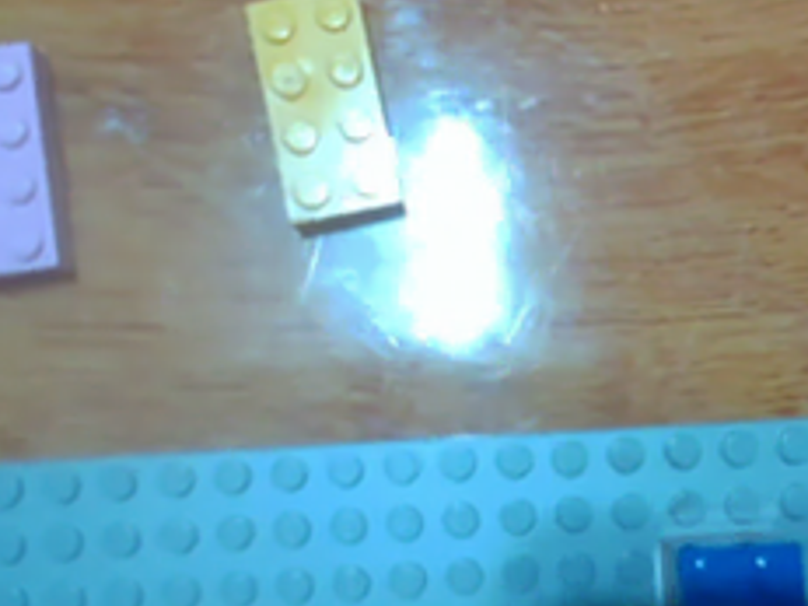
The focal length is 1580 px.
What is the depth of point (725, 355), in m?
0.228
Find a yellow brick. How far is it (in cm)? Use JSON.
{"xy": [309, 36], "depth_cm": 22.4}
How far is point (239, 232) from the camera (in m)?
0.229
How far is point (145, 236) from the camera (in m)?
0.229
